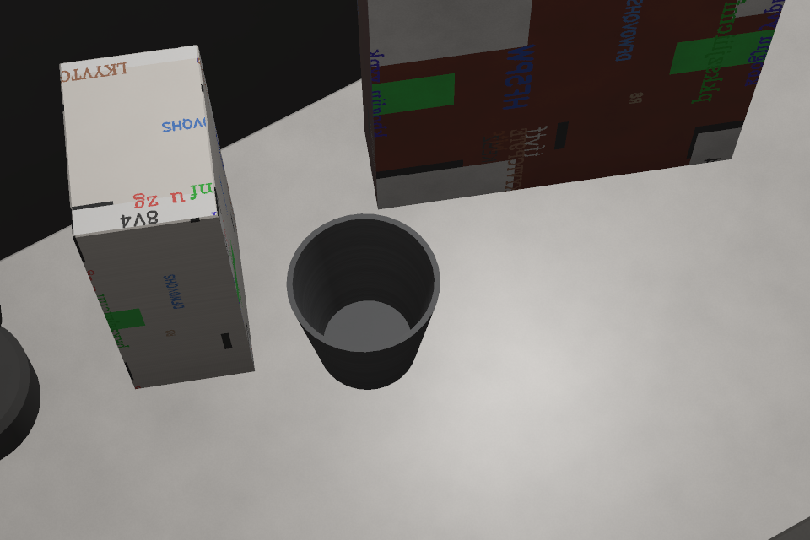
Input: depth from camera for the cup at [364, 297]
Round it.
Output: Approx. 89 centimetres.
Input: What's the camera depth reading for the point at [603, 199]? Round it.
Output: Approx. 92 centimetres.
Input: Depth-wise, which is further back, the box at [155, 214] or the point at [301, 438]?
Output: The point at [301, 438].
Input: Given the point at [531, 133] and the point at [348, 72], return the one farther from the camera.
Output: The point at [348, 72].
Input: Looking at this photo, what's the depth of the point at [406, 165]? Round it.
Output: Approx. 88 centimetres.
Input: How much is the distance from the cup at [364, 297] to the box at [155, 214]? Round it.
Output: Approx. 19 centimetres.
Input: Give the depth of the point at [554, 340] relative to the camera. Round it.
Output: Approx. 88 centimetres.
